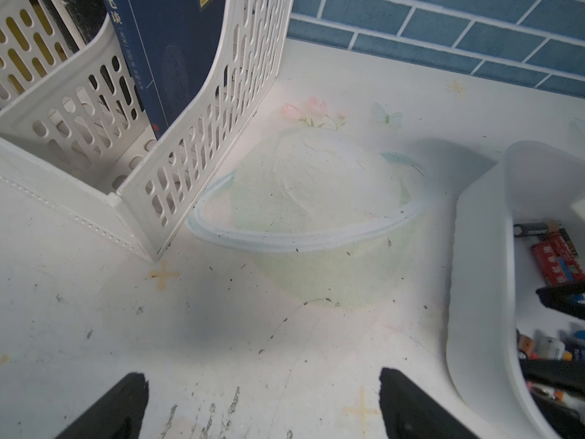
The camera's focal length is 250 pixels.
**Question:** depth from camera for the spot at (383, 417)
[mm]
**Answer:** 90 millimetres

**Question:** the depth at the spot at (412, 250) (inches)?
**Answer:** 10.2 inches

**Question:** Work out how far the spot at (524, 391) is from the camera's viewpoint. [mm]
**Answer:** 147 millimetres

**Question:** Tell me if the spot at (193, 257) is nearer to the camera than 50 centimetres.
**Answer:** yes

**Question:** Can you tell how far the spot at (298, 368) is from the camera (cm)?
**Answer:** 18.8 centimetres

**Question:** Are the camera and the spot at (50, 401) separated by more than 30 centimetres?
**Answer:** no

